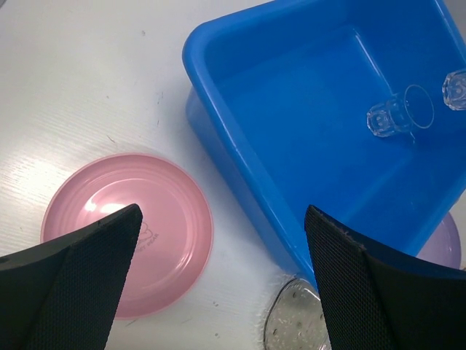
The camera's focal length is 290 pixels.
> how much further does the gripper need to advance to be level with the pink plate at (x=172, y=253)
approx. 81 mm
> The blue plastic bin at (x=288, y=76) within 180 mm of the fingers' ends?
no
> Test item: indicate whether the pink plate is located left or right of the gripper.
left
